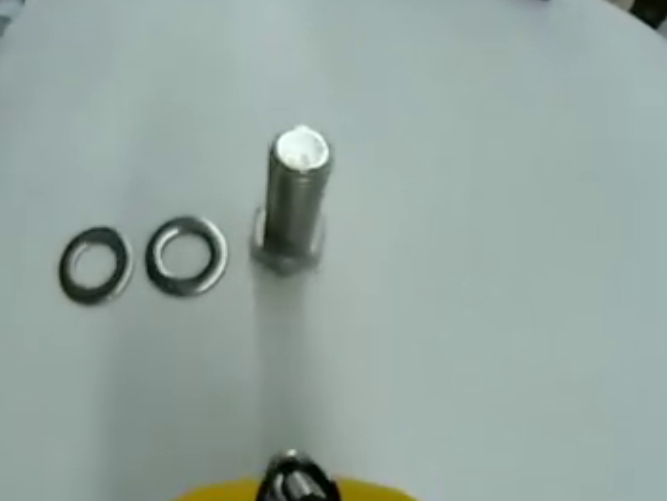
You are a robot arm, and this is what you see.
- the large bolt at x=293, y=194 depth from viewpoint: 12 centimeters.
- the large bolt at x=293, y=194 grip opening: 2 centimeters.
